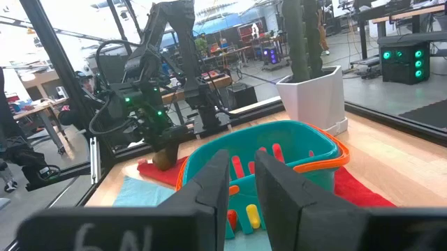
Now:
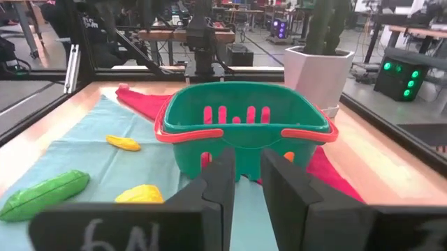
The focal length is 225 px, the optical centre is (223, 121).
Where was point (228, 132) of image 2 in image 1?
[244, 186]
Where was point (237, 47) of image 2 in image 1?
[236, 86]
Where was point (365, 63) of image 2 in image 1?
[364, 59]
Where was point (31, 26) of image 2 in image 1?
[54, 127]
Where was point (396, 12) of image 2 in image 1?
[373, 6]
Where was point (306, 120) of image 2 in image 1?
[316, 147]
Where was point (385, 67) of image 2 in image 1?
[385, 57]
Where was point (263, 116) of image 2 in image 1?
[275, 153]
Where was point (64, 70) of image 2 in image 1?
[88, 162]
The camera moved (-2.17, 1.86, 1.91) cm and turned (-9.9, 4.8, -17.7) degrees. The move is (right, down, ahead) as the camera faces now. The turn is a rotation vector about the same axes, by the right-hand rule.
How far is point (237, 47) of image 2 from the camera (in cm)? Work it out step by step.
In image 1: (236, 86)
Lens distortion: small
Without the rotation = (236, 86) rotated by (9.9, -4.8, 17.7) degrees = (234, 48)
Disparity in x = 234 - 237 = -3 px, too small to triangulate
Depth ~ 247.6 cm
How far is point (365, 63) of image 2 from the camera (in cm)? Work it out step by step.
In image 1: (364, 59)
Lens distortion: small
Without the rotation = (364, 59) rotated by (9.9, -4.8, 17.7) degrees = (363, 64)
Disparity in x = 363 - 365 = -2 px, too small to triangulate
Depth ~ 342.6 cm
